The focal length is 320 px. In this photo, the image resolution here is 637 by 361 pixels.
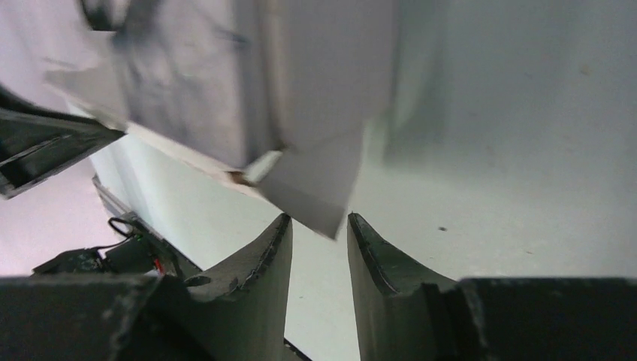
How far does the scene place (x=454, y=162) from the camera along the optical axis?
12.9 centimetres

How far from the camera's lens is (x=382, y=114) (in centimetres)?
14.3

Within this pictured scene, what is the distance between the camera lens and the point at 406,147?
142 mm

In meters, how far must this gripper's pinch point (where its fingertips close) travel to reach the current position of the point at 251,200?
0.121

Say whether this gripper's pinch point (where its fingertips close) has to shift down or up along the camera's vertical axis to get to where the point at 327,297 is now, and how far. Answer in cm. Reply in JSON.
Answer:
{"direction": "down", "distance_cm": 6.7}

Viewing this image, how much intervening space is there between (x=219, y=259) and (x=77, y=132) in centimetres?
18.3

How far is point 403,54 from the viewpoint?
0.414 ft

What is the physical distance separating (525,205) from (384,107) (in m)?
0.064

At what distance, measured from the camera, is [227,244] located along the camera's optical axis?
32.7 cm

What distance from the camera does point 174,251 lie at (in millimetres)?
483

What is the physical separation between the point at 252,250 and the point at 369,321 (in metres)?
0.040

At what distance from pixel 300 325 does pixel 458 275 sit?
0.181m

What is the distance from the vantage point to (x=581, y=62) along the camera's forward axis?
0.300 ft

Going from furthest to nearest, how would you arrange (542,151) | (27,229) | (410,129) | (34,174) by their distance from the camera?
(27,229) → (34,174) → (410,129) → (542,151)

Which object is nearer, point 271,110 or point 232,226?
point 271,110

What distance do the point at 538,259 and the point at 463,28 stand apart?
89 mm

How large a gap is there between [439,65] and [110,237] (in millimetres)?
900

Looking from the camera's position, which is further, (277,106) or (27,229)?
(27,229)

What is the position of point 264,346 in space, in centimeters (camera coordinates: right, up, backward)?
(-1.3, -3.7, -7.2)

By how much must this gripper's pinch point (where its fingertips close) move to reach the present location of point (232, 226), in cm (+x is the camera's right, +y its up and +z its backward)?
(-8.2, -2.5, -15.3)

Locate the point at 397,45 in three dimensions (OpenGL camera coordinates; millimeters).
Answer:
(30, 53, -126)

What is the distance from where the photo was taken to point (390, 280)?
0.072m

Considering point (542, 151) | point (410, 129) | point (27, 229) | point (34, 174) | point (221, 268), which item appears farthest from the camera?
point (27, 229)

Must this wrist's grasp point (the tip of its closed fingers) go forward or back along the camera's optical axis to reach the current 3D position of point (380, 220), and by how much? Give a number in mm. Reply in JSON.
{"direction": "forward", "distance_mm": 20}

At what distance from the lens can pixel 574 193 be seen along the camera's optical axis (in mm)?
105

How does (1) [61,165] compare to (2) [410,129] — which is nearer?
(2) [410,129]

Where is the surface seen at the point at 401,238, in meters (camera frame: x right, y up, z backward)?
(0.041, -0.029, -0.164)
